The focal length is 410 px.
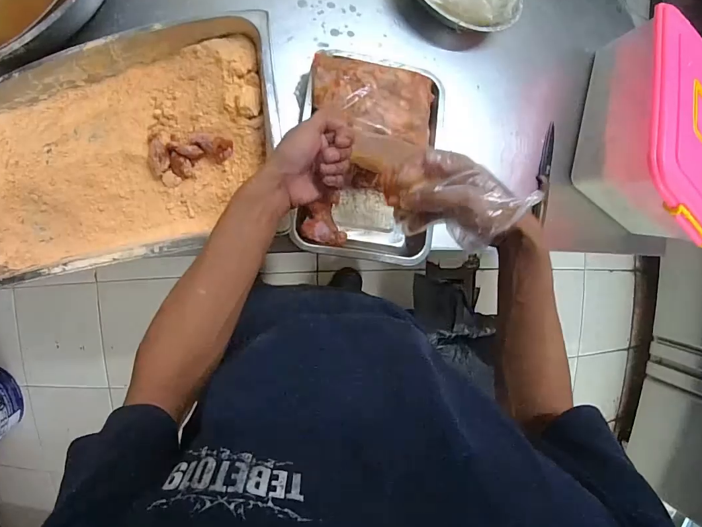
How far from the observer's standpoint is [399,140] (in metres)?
0.548

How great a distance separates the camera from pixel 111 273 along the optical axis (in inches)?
48.99

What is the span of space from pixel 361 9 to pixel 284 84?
20.4cm

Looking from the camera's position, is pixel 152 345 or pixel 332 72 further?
pixel 332 72

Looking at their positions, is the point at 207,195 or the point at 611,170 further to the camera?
the point at 611,170

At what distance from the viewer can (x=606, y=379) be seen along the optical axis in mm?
1688

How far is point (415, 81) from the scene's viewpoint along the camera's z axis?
56.1cm

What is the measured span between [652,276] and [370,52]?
1668mm

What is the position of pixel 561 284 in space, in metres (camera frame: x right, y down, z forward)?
(0.922, 0.069, 1.618)

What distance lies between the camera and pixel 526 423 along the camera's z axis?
1.032 ft

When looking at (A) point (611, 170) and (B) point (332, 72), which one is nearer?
(B) point (332, 72)

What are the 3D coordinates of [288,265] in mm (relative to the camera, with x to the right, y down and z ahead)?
(-208, 6, 1357)

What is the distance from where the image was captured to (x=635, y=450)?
1551 mm

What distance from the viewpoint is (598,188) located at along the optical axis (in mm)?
645

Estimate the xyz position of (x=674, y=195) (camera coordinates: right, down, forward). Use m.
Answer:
(0.474, -0.115, 0.455)

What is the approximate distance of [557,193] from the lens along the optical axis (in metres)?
0.672

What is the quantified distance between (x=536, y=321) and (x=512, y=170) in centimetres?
38.7

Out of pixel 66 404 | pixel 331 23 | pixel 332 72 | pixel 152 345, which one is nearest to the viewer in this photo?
pixel 152 345

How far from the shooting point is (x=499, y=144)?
0.667 m

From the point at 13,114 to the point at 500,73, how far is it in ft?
2.807

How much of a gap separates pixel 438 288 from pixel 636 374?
4.347ft

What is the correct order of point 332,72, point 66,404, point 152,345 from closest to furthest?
point 152,345
point 332,72
point 66,404

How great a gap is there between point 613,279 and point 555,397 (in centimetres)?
172.1
